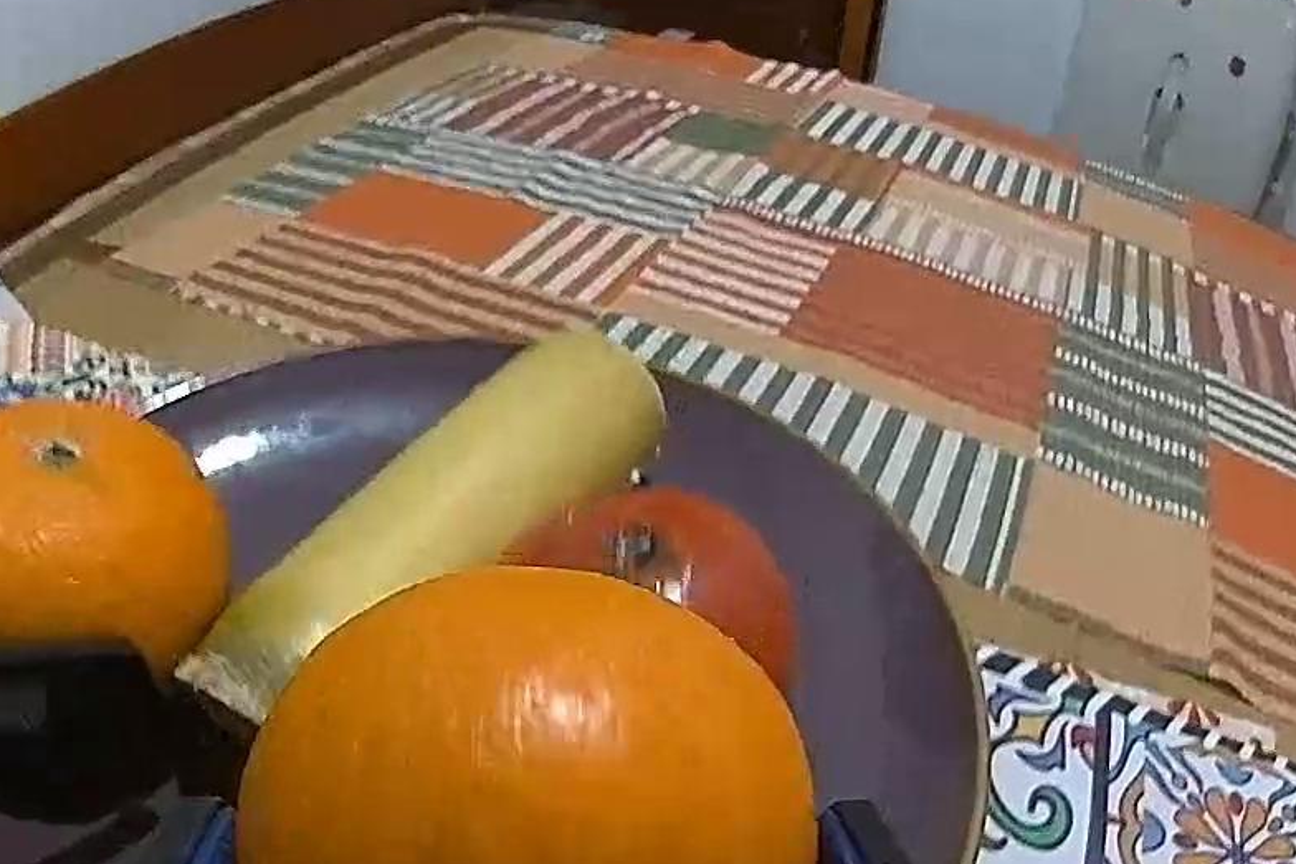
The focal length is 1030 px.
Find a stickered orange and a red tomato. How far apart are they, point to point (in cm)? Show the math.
Stickered orange: at (58, 521), depth ≈ 14.6 cm
Red tomato: at (678, 564), depth ≈ 14.6 cm
Difference in the image plane ≈ 9.4 cm
Depth difference = 14.6 − 14.6 = 0.0 cm
Distance = √(difference in the image plane² + depth difference²) = √(9.4² + 0.0²) = 9.4 cm
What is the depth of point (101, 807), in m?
0.162
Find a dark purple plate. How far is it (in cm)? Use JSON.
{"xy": [895, 664], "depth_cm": 17.3}
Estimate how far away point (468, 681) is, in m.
0.100
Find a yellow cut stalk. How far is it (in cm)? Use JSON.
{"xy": [447, 499], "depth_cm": 17.2}
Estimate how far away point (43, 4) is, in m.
1.236
